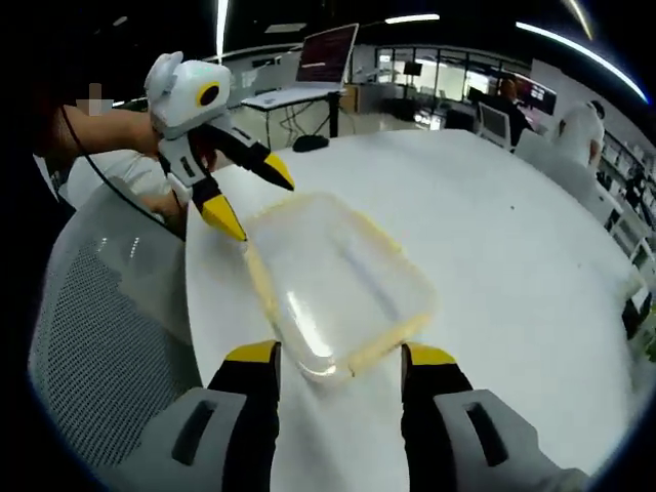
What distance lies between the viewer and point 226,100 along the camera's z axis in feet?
0.537

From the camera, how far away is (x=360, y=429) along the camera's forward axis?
0.433 feet

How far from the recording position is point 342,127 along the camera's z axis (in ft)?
10.494

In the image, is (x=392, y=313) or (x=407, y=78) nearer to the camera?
(x=392, y=313)

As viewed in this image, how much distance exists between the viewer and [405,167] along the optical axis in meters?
0.444

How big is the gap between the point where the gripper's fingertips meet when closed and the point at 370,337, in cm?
7.4

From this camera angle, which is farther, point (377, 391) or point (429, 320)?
point (429, 320)

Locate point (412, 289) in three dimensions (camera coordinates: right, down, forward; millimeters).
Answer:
(84, 44, 228)

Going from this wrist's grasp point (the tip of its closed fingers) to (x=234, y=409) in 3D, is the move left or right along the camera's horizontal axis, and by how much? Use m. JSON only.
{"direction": "left", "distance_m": 0.042}

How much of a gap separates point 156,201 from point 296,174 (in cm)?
46.9

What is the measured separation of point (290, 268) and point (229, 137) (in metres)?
0.166

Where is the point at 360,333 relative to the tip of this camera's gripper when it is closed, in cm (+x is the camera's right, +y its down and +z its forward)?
(1.1, 2.5, 6.8)

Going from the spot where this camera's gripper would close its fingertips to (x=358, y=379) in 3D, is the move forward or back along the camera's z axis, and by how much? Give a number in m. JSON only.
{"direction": "forward", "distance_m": 0.037}

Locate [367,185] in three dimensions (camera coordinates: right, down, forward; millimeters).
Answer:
(57, -119, 385)

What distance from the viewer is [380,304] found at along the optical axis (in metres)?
0.217

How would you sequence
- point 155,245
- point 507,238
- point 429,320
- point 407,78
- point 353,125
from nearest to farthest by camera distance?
point 429,320 < point 155,245 < point 507,238 < point 353,125 < point 407,78

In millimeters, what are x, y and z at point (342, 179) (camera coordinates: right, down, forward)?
(12, -134, 401)

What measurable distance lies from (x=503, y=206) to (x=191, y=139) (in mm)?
529

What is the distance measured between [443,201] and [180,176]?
15.25 inches

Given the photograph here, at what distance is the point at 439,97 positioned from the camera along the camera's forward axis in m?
3.643

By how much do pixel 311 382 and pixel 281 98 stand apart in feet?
2.211

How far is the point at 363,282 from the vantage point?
23.7 cm

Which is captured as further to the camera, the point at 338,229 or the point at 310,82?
the point at 310,82

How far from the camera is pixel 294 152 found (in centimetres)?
52.3

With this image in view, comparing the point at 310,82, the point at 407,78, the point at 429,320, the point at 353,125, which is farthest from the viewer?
the point at 407,78

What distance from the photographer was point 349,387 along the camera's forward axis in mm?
160

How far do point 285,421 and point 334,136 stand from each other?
0.912 meters
